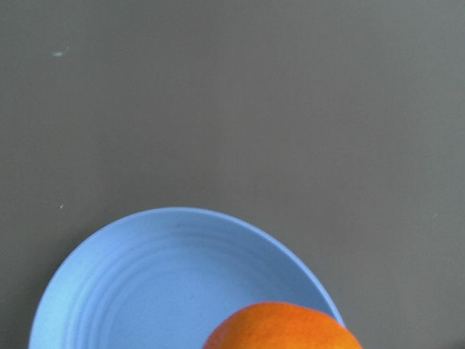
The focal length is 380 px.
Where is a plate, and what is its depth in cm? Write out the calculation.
Position in the image: (145, 289)
Edges: (49, 283), (320, 283)
Span in the image = 320 - 49 = 271 px
Actual span ≈ 18.7 cm
Depth = focal length * actual span / span in the image = 380 * 18.7 / 271 = 26.2 cm
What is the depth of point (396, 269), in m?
0.256
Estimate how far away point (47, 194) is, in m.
0.309
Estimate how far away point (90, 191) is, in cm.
30.2
